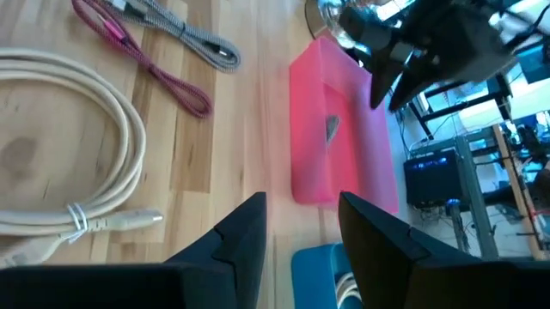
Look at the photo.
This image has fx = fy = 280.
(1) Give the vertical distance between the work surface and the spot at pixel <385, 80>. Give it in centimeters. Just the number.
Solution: 15
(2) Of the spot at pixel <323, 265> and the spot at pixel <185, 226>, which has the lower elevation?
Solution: spot at pixel <185, 226>
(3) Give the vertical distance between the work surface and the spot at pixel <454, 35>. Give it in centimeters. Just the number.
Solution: 23
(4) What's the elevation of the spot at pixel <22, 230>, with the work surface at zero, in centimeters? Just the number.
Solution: 2
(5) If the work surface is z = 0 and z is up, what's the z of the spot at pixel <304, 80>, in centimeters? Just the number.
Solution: 3
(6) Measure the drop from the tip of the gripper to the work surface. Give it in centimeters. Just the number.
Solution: 19
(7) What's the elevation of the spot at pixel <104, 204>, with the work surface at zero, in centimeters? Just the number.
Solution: 2
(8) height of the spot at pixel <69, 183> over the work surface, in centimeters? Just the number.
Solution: 0
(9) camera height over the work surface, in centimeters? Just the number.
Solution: 26
